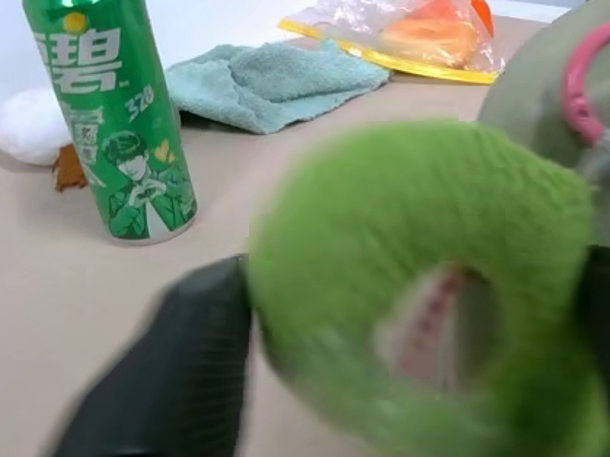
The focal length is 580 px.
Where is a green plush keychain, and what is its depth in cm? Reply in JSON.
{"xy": [392, 201], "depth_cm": 9.1}
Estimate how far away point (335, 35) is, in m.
0.534
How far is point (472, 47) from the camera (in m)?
0.545
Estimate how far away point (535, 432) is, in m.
0.100
